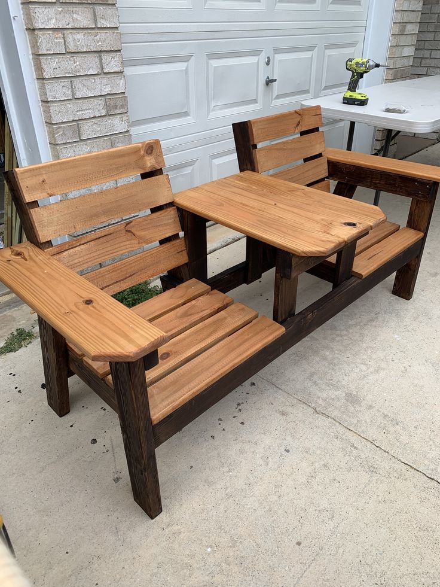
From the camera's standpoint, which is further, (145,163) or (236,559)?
(145,163)

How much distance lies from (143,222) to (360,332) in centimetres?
126

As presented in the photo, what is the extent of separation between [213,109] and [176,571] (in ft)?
9.20

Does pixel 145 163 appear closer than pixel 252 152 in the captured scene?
Yes

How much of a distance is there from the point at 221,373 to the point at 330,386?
2.42 ft

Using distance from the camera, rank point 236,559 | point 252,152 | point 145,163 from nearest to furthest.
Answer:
point 236,559
point 145,163
point 252,152

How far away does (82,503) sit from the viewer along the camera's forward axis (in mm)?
1529

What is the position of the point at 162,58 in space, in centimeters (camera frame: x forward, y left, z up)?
(277, 35, 141)

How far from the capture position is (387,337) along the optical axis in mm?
2320

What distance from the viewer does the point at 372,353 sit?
2.21 meters

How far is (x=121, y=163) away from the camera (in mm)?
1675

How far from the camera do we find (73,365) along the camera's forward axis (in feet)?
5.44

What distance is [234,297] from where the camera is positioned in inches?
104

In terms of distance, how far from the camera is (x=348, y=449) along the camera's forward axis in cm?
171

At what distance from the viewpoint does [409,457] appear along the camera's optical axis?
1.68 metres

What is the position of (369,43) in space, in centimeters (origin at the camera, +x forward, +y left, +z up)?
(441, -143, 238)

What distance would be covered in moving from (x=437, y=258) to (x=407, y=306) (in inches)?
29.2

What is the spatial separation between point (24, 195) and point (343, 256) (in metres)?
1.25

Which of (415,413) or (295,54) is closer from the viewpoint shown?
(415,413)

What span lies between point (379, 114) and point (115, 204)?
193 cm

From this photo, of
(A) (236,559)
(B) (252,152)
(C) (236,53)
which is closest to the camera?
(A) (236,559)

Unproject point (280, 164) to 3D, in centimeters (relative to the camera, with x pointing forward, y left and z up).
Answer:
(224, -29, 62)

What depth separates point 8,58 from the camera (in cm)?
216
